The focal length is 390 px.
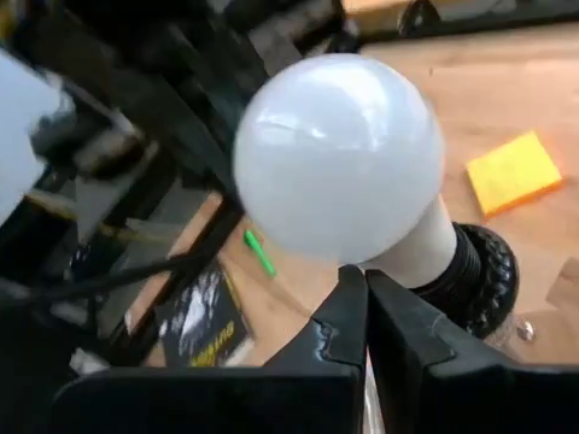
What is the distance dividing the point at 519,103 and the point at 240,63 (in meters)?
0.362

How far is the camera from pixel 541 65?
1.383ft

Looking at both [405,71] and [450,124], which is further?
[405,71]

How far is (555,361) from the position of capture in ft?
0.898

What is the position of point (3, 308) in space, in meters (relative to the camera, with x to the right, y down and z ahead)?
(-0.402, 0.129, 0.592)

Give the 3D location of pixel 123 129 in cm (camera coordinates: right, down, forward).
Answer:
(-9.3, -4.9, 23.1)

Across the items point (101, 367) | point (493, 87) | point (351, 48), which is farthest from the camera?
point (351, 48)

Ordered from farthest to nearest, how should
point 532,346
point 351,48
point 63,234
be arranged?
point 63,234
point 351,48
point 532,346

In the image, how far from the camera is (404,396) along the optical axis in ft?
0.218

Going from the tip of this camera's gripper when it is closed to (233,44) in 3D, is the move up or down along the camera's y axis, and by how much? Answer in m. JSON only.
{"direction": "up", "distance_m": 0.106}

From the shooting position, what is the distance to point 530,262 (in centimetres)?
32.3

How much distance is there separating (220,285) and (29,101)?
246.4cm

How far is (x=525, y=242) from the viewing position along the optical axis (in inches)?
13.18

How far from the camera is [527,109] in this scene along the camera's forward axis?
1.328ft

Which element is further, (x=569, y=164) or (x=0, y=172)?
(x=0, y=172)

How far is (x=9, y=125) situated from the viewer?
8.170 feet

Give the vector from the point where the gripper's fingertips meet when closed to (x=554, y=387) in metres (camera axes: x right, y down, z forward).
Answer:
(0.002, -0.004, -0.075)

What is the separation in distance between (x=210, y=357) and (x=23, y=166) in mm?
2608

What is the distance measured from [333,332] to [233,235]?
0.661 meters

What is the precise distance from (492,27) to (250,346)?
54.0 cm

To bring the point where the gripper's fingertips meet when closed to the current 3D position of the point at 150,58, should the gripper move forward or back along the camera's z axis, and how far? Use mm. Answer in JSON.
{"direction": "forward", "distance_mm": 95}

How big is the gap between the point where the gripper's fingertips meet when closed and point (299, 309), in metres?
0.405

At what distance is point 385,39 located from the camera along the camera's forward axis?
0.688m

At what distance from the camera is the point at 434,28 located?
0.587 meters

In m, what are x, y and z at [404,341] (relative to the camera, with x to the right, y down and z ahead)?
(0.020, 0.021, 0.065)

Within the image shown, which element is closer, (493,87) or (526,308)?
(526,308)

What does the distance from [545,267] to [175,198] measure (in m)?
3.056
